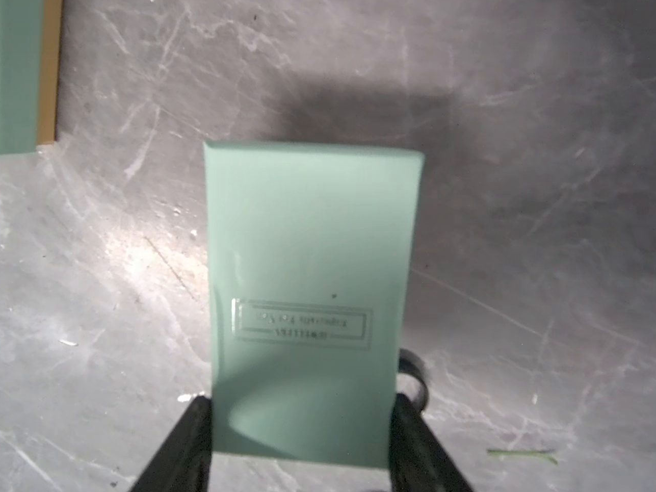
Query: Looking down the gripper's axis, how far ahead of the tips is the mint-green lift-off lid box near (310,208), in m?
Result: 0.010 m
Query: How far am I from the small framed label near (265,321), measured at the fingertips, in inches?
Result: 1.2 in
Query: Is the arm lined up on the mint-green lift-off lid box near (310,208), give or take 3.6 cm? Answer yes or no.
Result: no
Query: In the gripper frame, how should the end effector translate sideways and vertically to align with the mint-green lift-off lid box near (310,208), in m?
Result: 0.004 m right and 0.055 m up
